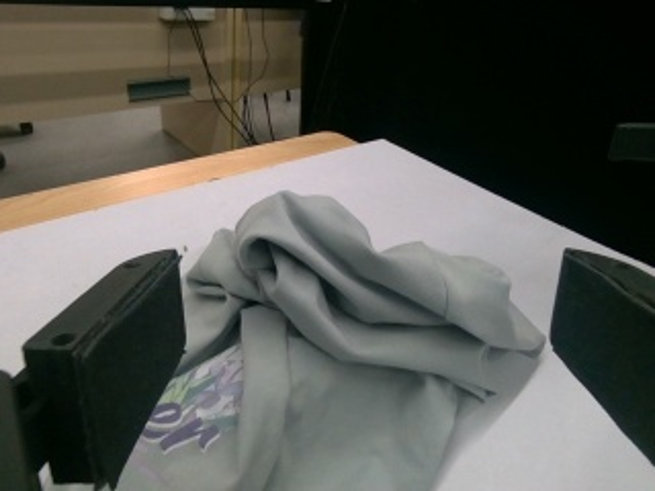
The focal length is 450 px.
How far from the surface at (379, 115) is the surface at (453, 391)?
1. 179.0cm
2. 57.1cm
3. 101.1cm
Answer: 3
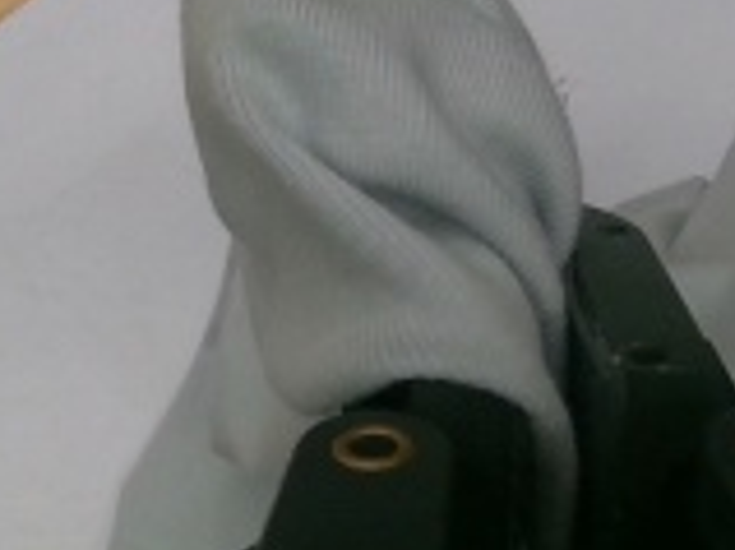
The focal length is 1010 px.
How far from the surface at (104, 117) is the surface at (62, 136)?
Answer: 1.7cm.
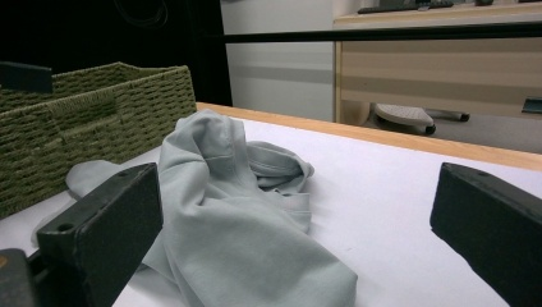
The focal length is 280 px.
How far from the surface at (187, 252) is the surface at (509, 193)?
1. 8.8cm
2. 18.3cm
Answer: 2
